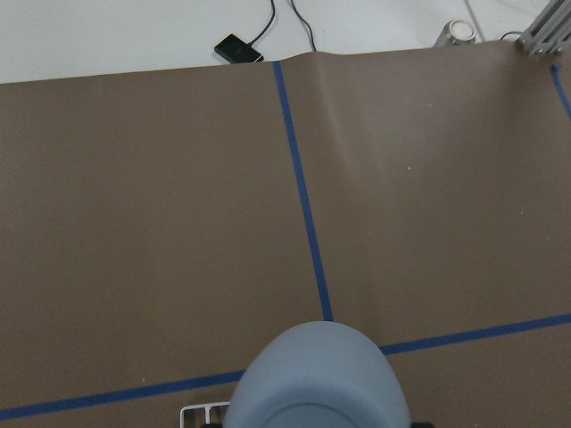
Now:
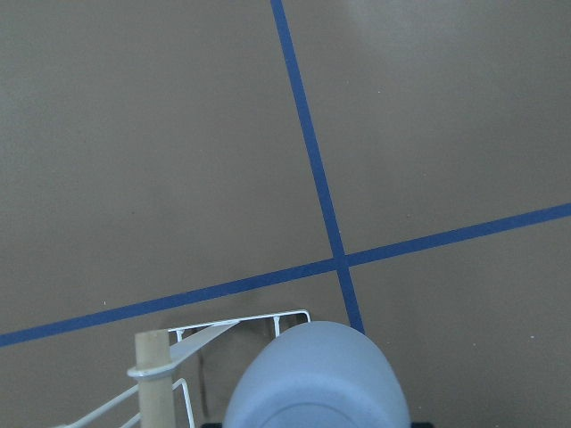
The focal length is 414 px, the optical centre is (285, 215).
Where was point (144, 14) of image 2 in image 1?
[210, 124]
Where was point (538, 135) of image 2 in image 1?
[485, 244]
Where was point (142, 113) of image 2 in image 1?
[201, 196]
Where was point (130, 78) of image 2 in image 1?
[195, 168]
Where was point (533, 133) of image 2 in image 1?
[482, 242]
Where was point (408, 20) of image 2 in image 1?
[399, 152]
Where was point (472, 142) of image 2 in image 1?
[440, 243]
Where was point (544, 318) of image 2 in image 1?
[486, 377]
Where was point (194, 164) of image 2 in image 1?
[237, 238]
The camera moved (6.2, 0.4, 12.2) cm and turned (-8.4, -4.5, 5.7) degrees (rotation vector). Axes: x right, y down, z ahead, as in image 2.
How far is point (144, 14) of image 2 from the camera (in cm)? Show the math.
In image 1: (210, 124)
Lens distortion: small
Without the rotation = (210, 124) rotated by (8.4, 4.5, -5.7) degrees = (229, 66)
Disparity in x = 229 - 144 = 85 px
Pixels from centre = 229 - 285 = -56 px
Depth = (focal length * move right - pixels from centre * move ahead) / disparity = (414 * 6.2 - (-56) * 12.2) / 85 = (2566.8 - (-683.2)) / 85 = 3250 / 85 = 38.2 cm
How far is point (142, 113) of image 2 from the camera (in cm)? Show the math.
In image 1: (201, 196)
Lens distortion: small
Without the rotation = (201, 196) rotated by (8.4, 4.5, -5.7) degrees = (229, 142)
Disparity in x = 229 - 142 = 87 px
Pixels from centre = 229 - 285 = -56 px
Depth = (focal length * move right - pixels from centre * move ahead) / disparity = (414 * 6.2 - (-56) * 12.2) / 87 = (2566.8 - (-683.2)) / 87 = 3250 / 87 = 37.4 cm
